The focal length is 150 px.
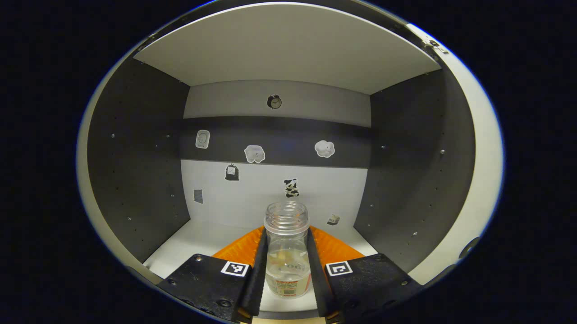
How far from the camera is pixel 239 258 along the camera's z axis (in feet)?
0.252

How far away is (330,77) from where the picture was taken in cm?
24.7

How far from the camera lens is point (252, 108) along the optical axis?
11.35 inches

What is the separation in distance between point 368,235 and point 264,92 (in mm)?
462

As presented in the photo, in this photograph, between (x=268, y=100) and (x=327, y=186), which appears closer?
(x=268, y=100)

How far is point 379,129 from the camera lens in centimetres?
27.9

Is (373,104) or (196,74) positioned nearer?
(196,74)

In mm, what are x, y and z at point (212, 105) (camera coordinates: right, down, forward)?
(-176, -157, 279)

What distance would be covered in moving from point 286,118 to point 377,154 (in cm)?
23.0

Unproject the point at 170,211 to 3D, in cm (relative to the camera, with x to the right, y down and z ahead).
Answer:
(-27.9, 12.9, 24.2)

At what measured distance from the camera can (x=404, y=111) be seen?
0.190 meters

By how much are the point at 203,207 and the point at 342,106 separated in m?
0.456

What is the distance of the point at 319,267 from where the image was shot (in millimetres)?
69

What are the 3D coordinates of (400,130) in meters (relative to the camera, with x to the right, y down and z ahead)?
(0.221, -0.074, 0.209)

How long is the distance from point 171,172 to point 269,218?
0.295m

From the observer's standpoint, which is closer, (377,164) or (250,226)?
(377,164)

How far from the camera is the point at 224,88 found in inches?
10.80

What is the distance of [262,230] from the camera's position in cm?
13.4

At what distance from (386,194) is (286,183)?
22.8 cm

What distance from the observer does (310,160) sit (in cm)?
31.6

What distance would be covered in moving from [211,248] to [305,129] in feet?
1.243
